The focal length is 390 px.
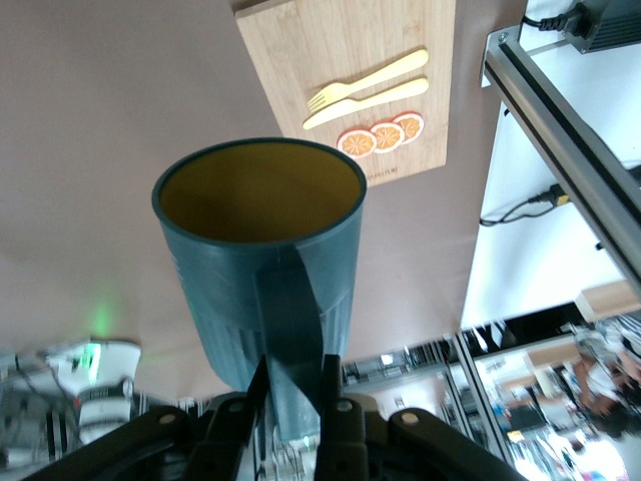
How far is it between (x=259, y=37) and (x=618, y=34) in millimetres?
430

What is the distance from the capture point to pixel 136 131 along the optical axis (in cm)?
50.9

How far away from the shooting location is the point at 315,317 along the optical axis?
11.9 centimetres

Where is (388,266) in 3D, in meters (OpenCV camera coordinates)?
(0.159, 0.052, 0.959)

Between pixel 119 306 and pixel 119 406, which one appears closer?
pixel 119 306

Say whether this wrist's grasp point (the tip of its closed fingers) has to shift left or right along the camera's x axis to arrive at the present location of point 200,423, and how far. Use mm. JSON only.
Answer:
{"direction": "left", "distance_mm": 27}

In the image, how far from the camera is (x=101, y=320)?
908mm

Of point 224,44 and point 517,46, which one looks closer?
point 224,44

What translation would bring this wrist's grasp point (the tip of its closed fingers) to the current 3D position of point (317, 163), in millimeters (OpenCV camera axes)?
(8, -97, 4)

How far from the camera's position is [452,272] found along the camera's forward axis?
3.476 feet

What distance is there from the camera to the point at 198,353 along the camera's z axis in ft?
3.917

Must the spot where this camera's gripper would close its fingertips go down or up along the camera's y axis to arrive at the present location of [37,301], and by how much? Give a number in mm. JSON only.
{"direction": "down", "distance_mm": 53}

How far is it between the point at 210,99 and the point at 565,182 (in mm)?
423

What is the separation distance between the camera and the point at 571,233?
1014 millimetres

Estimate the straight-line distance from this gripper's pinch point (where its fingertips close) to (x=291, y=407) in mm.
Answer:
31

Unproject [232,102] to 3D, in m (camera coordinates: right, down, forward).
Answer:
(-0.118, -0.184, 0.501)

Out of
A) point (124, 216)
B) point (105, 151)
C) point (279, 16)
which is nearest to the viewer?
point (279, 16)

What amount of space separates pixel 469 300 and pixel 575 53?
856 mm

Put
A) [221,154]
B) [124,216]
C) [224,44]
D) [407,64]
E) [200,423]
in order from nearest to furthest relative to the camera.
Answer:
[200,423] → [221,154] → [224,44] → [407,64] → [124,216]

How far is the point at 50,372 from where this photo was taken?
1033 mm

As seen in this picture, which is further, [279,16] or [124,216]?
[124,216]

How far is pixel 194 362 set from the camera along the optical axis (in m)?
1.253

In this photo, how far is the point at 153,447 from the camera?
100 millimetres

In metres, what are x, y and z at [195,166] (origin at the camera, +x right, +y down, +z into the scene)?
(-0.054, -0.033, 0.165)

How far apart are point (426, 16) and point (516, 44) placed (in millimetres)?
138

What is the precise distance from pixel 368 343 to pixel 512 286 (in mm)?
534

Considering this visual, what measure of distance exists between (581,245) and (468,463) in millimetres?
1215
